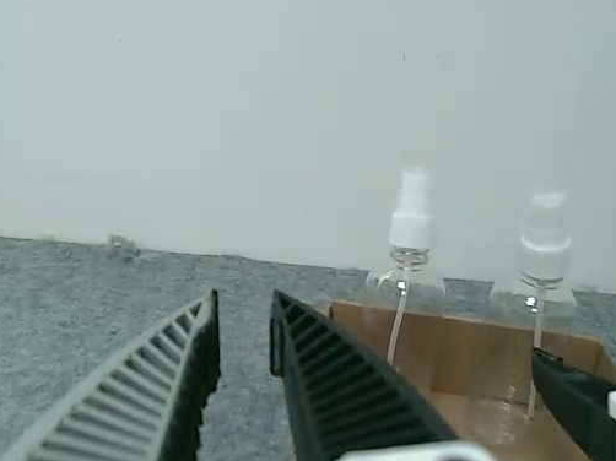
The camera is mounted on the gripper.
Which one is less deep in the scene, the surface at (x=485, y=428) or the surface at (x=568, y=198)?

surface at (x=485, y=428)

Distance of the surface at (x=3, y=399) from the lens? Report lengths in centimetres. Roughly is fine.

32

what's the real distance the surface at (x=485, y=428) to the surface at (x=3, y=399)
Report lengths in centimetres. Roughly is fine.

28

